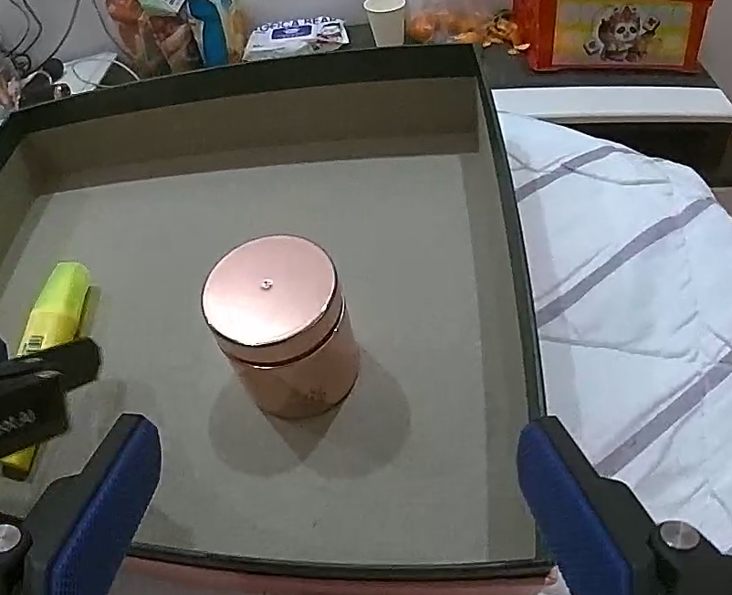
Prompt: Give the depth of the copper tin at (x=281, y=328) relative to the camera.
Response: Looks like 17.0 centimetres.

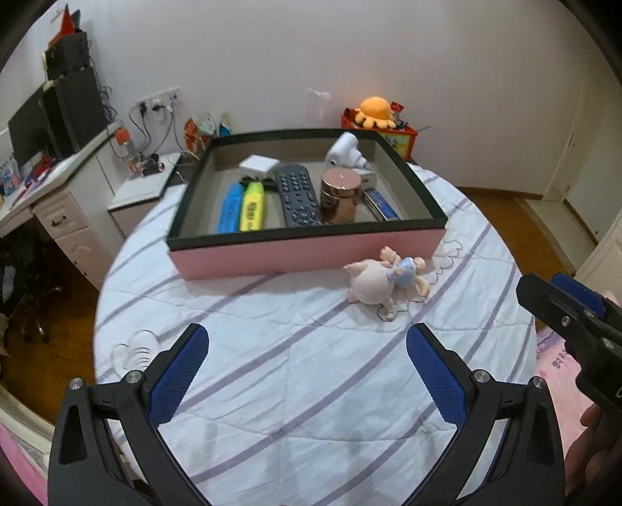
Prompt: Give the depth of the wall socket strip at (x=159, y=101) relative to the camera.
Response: Looks like 81.0 centimetres.

